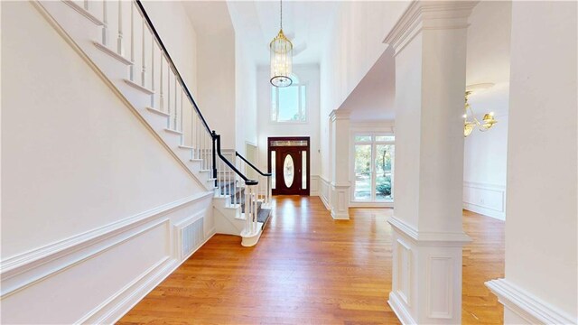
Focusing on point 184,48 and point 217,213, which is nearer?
point 217,213

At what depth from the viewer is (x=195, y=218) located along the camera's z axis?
9.21 feet

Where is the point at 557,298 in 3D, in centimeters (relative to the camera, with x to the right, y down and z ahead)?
(90, 45, 68)

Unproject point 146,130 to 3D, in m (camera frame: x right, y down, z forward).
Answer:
(-1.36, -0.31, 1.94)

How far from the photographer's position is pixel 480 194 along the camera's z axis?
5.14 meters

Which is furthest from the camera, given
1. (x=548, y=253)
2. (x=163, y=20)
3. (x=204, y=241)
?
(x=163, y=20)

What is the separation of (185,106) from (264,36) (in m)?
2.92

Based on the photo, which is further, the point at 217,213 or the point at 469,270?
the point at 217,213

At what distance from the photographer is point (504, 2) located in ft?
4.89

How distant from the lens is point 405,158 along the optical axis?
1.59m

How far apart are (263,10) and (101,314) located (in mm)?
5674

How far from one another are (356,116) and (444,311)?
422 cm

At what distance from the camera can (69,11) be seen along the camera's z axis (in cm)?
131

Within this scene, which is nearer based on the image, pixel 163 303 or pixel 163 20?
pixel 163 303

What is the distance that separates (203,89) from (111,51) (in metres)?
3.45

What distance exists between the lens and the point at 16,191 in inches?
42.0

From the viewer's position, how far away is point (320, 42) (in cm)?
576

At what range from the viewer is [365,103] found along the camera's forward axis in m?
3.72

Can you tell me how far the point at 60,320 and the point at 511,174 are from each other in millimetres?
2552

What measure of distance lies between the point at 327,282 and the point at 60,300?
2054mm

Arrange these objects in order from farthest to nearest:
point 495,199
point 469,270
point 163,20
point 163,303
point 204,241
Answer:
point 495,199, point 163,20, point 204,241, point 469,270, point 163,303

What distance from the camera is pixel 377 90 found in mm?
3010

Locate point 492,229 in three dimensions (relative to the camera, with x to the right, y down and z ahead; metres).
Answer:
(3.95, 1.30, 3.94)
